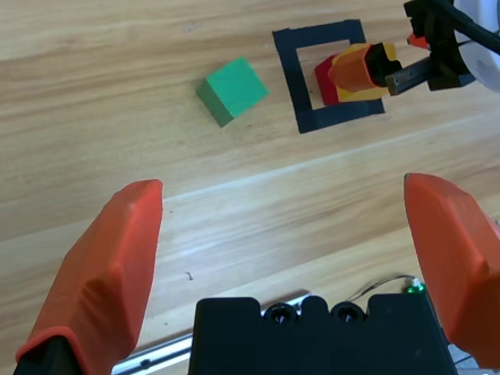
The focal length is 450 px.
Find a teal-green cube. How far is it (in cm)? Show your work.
Pixel: (230, 91)
Endpoints: (208, 107), (255, 74)
Apparent span = sqrt((255 - 208)**2 + (107 - 74)**2) = 57 px
True span ~ 5.0 cm
Distance from the camera = focal length * true span / apparent span = 450 * 5.0 / 57 = 39.5 cm
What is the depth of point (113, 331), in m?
0.098
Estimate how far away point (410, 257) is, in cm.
45.5
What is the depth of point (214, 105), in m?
0.384
